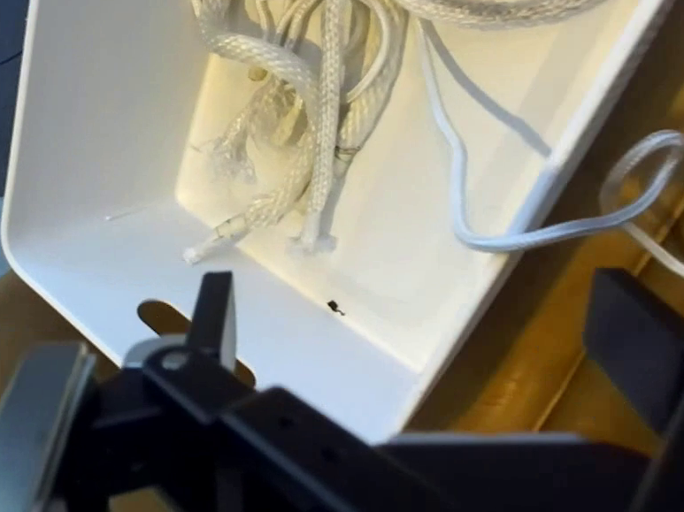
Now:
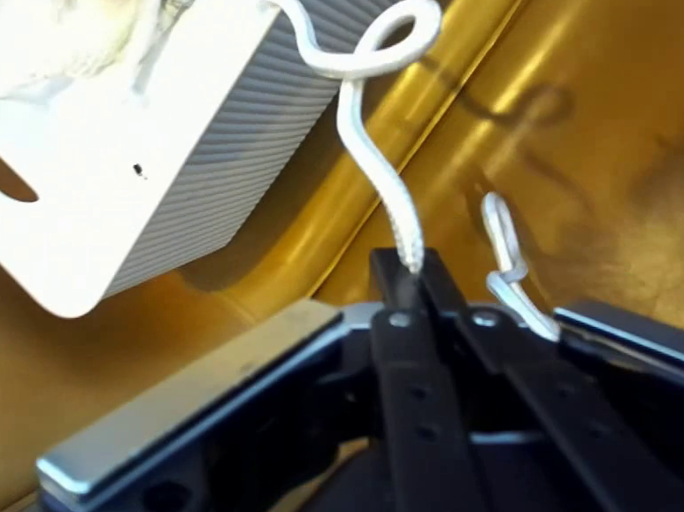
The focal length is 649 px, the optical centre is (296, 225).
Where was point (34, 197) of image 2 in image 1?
[254, 383]
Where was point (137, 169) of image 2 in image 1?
[332, 305]
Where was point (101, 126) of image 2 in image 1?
[291, 271]
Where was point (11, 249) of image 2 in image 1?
hidden
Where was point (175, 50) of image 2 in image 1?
[353, 193]
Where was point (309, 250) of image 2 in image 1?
[531, 382]
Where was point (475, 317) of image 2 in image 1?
on the gripper
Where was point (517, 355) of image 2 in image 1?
on the gripper
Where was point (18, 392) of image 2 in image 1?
out of view
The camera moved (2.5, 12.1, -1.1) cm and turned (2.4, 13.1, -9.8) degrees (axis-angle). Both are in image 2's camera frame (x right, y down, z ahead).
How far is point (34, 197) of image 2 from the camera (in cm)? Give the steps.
Match in image 1: (254, 383)
Lens distortion: small
Without the rotation = (254, 383) rotated by (-2.4, -13.1, 9.8) degrees = (68, 397)
Shift in y = 397 - 197 = 200 px
Pixels from centre = 397 - 225 = 172 px
Depth = (focal length × move down - pixels from centre × move ahead) / shift = (649 × 12.1 - 172 × (-1.1)) / 200 = (7852.9 - (-189.2)) / 200 = 8042.1 / 200 = 40.2 cm
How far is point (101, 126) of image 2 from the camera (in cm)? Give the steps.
Match in image 1: (291, 271)
Lens distortion: small
Without the rotation = (291, 271) rotated by (-2.4, -13.1, 9.8) degrees = (130, 286)
Shift in y = 286 - 126 = 160 px
Pixels from centre = 286 - 225 = 61 px
Depth = (focal length × move down - pixels from centre × move ahead) / shift = (649 × 12.1 - 61 × (-1.1)) / 160 = (7852.9 - (-67.1)) / 160 = 7920 / 160 = 49.5 cm
